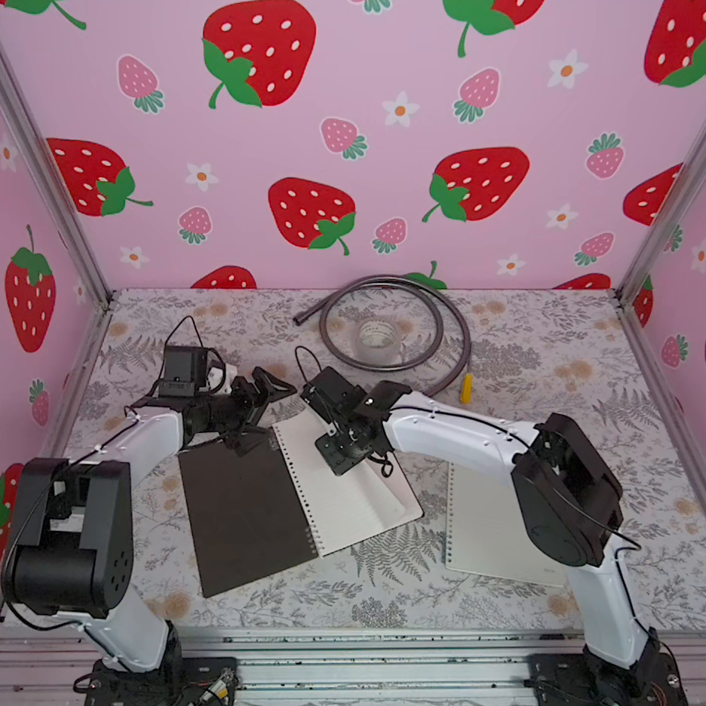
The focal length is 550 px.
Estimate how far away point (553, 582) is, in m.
0.838
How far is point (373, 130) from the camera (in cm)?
98.6
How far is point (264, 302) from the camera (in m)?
1.228
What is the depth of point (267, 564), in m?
0.864
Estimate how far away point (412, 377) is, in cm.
109.1
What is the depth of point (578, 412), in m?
1.044
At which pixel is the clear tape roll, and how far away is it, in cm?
(376, 338), 115.7 cm
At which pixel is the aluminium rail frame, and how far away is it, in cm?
(305, 695), 75.7 cm
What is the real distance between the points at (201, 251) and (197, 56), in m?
0.399
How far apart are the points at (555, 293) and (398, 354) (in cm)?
41.2
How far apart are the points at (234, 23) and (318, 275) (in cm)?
52.7
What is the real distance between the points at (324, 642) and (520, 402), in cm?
55.5
